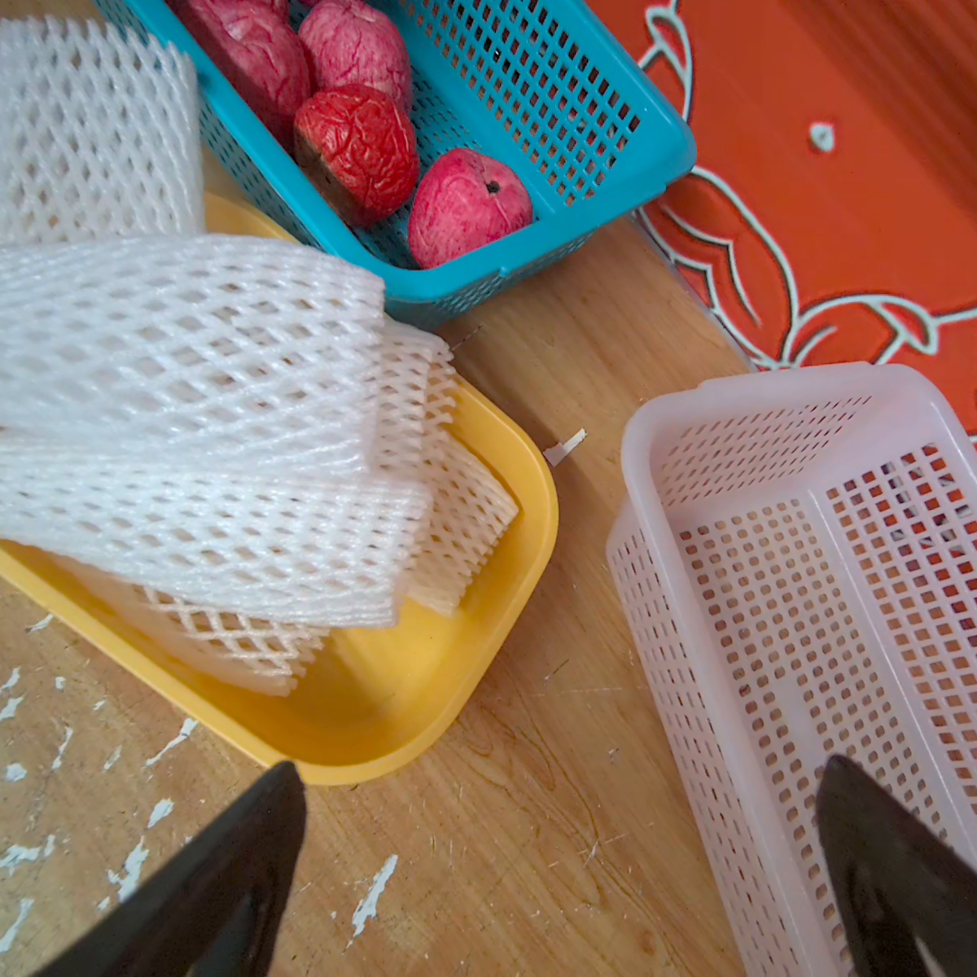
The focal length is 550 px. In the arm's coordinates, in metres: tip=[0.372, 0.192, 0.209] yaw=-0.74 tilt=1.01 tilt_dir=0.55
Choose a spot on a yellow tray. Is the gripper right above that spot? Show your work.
Yellow tray: pixel (391, 738)
Spot straight below the gripper: (395, 785)
Error right in the picture ≈ -0.011 m
Error up in the picture ≈ 0.015 m
Picture right, in the arm's axes = (cos(yaw), sin(yaw)) = (cos(-0.74), sin(-0.74)) = (0.738, -0.674)
Picture up, in the arm's axes = (-sin(yaw), cos(yaw)) = (0.674, 0.738)
Move = error right × picture right + error up × picture up = -0.011 × (0.738, -0.674) + 0.015 × (0.674, 0.738) = (0.002, 0.018) m
Goal = tip + move = (0.372, 0.192) + (0.002, 0.018) = (0.374, 0.210) m
Length of the move = √(0.002² + 0.018²) = 0.018 m
Lined up (within 0.02 m)? 0.018 < 0.02, so yes
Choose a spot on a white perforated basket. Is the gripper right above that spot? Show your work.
White perforated basket: pixel (898, 592)
Spot straight below the gripper: (395, 785)
Error right in the picture ≈ 0.330 m
Error up in the picture ≈ 0.119 m
Picture right, in the arm's axes = (cos(yaw), sin(yaw)) = (cos(-0.74), sin(-0.74)) = (0.738, -0.674)
Picture up, in the arm's axes = (-sin(yaw), cos(yaw)) = (0.674, 0.738)
Move = error right × picture right + error up × picture up = 0.330 × (0.738, -0.674) + 0.119 × (0.674, 0.738) = (0.324, -0.135) m
Goal = tip + move = (0.372, 0.192) + (0.324, -0.135) = (0.696, 0.057) m
Length of the move = √(0.324² + (-0.135)²) = 0.351 m
Lined up (within 0.02 m)? 0.351 ≥ 0.02, so no
